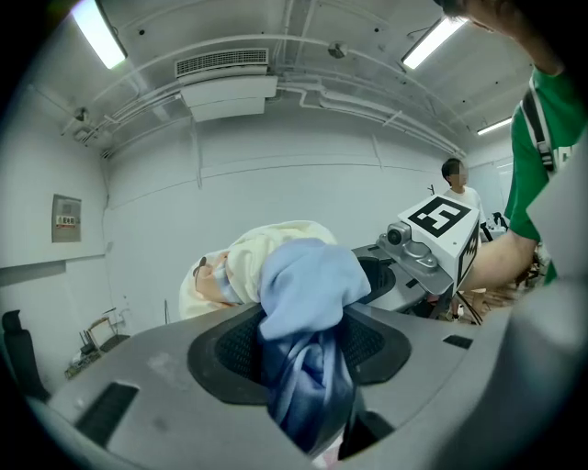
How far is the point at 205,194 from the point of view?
141.4cm

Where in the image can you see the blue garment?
[308, 285]

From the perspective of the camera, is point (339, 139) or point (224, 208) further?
point (339, 139)

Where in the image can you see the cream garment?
[271, 247]

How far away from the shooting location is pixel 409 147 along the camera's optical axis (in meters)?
2.109

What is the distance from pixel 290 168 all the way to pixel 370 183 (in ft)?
3.960

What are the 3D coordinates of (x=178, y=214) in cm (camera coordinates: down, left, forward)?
(-24.2, 138.9, 134.2)

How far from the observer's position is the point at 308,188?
1665mm

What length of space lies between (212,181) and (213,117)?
0.811 meters

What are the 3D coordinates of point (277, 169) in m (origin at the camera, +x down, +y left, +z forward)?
(-0.799, 0.225, 1.589)

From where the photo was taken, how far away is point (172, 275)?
51.75 inches

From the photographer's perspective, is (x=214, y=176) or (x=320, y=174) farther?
(x=320, y=174)

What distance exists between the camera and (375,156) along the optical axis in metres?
1.901

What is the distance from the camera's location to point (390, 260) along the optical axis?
0.475 feet

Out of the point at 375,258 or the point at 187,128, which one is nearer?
the point at 375,258

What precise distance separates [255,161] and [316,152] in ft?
2.640

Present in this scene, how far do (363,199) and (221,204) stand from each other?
6.061 feet

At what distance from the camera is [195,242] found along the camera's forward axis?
1.389 m

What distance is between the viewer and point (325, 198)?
171.2cm
